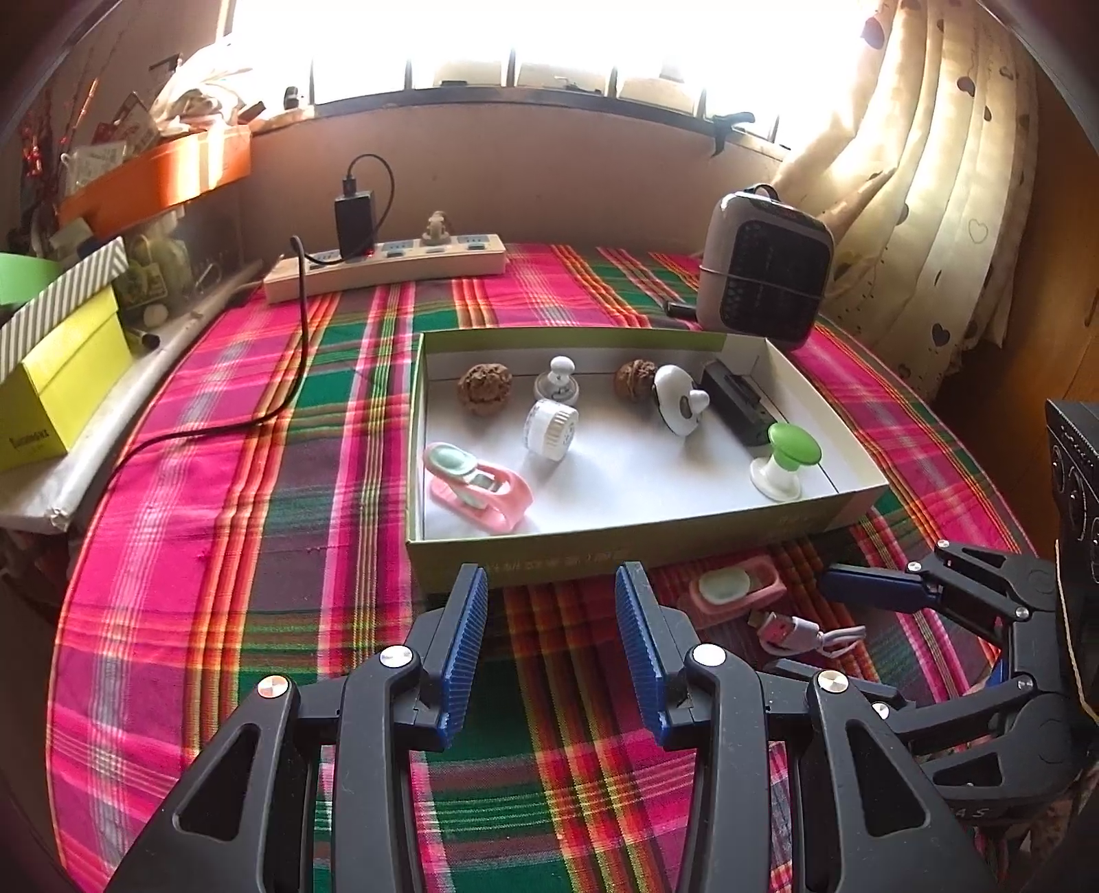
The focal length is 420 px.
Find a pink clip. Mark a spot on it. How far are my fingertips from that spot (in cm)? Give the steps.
Where the fingertips would meet: at (548, 577), depth ≈ 13.1 cm
Pink clip: at (486, 494), depth ≈ 16.4 cm
Forward = object depth - fingertip depth = 16.4 - 13.1 = 3.3 cm
Right of the fingertips ≈ -2.4 cm
Down from the fingertips ≈ -2.4 cm
Total distance = √(forward² + right² + down²) = √(3.3² + (-2.4)² + (-2.4)²) = 4.7 cm
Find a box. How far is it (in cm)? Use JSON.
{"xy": [635, 491], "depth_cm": 20.3}
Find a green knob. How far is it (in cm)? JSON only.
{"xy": [795, 448], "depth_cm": 19.1}
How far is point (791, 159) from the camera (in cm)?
41.2
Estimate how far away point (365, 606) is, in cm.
14.9
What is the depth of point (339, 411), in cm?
22.6
